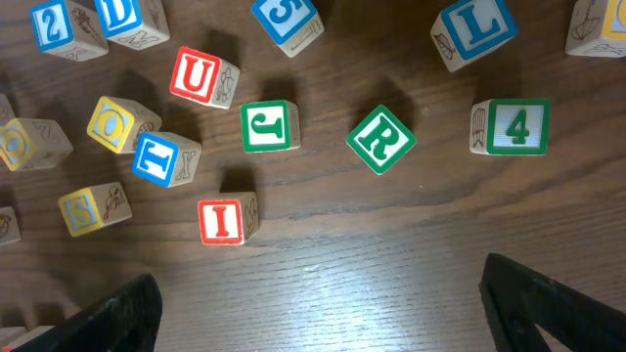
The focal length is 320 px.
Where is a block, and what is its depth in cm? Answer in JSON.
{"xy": [474, 27], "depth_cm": 16.7}
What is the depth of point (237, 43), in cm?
22.2
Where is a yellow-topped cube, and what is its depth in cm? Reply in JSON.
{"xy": [122, 118], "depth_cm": 21.1}
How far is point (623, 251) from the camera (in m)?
0.192
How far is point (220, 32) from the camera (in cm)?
22.3
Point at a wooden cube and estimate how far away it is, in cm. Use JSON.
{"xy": [229, 213], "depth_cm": 20.4}
